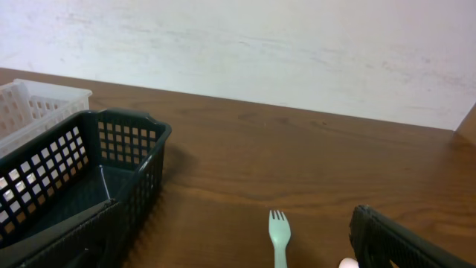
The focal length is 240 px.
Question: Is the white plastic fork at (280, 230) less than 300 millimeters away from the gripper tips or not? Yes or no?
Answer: yes

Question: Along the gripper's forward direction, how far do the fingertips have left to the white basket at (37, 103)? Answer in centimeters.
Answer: about 28.0 centimeters

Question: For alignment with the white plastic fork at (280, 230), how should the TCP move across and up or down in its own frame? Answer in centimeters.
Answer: right by 5.2 centimeters, down by 15.2 centimeters

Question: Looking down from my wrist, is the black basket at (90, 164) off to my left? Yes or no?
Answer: yes

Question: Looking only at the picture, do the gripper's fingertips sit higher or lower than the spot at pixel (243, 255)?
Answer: higher

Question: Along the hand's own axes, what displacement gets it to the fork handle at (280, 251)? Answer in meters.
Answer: right by 0.048 meters, down by 0.157 meters, forward by 0.114 meters

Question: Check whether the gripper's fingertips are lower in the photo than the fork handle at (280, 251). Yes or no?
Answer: no

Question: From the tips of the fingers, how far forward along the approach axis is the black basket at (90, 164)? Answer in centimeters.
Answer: about 21.6 centimeters

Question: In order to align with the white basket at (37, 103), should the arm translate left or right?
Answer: left

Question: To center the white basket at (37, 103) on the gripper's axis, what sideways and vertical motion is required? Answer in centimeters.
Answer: left by 30.8 centimeters, down by 4.1 centimeters

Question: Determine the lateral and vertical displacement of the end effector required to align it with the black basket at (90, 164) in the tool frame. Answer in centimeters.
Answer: left by 20.7 centimeters, down by 10.9 centimeters

